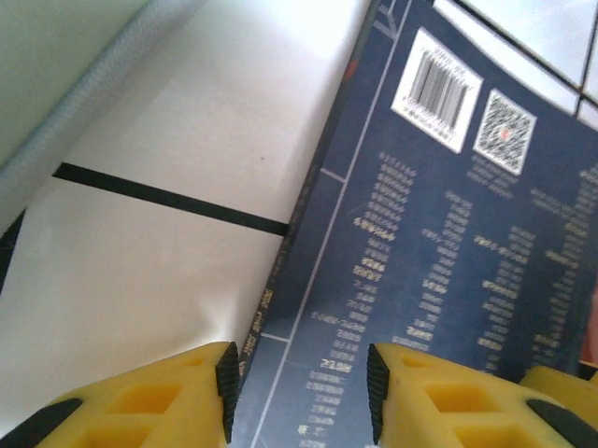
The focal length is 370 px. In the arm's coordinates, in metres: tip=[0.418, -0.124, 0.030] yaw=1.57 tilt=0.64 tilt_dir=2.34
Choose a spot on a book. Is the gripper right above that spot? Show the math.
Book: at (443, 240)
Where the gripper would land: (287, 349)
Error right in the picture ≈ 0.059 m
Error up in the picture ≈ 0.028 m
Picture right, in the arm's axes = (cos(yaw), sin(yaw)) = (cos(1.57), sin(1.57)) = (0.001, 1.000)
Picture up, in the arm's axes = (-sin(yaw), cos(yaw)) = (-1.000, 0.001)
Move = error right × picture right + error up × picture up = 0.059 × (0.001, 1.000) + 0.028 × (-1.000, 0.001) = (-0.028, 0.059) m
New position = tip + move = (0.418, -0.124) + (-0.028, 0.059) = (0.390, -0.065) m
Length of the move = √((-0.028)² + 0.059²) = 0.065 m
Lined up (within 0.02 m)? 0.065 ≥ 0.02, so no
